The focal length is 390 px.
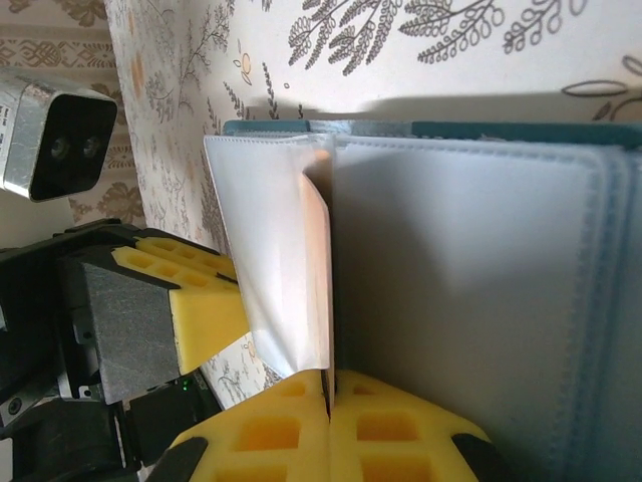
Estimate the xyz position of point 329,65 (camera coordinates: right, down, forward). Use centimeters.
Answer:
(0.1, -4.5, 10.0)

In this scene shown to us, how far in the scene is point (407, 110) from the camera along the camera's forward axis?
3.15 inches

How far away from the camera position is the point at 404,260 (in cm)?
8.4

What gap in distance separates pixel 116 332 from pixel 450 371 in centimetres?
12.6

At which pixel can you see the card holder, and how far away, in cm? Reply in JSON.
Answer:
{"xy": [482, 282], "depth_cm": 6.8}

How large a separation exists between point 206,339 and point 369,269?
0.291 feet

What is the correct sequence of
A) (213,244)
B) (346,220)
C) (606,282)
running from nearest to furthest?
(606,282) < (346,220) < (213,244)

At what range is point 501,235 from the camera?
0.062 m

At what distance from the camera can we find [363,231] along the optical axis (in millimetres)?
94

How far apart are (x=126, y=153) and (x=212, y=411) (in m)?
0.428

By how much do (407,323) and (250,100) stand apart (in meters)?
0.105

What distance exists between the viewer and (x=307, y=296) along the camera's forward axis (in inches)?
4.66

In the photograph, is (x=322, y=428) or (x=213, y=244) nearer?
(x=322, y=428)

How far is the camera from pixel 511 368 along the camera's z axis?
67mm

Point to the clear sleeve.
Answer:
(266, 252)

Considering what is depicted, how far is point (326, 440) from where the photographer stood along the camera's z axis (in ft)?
0.201

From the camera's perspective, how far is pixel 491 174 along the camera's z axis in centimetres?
6.2

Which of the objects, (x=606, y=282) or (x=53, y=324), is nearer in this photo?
(x=606, y=282)

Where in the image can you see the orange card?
[323, 242]

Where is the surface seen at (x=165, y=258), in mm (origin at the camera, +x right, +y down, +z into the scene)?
(-69, 8, 171)
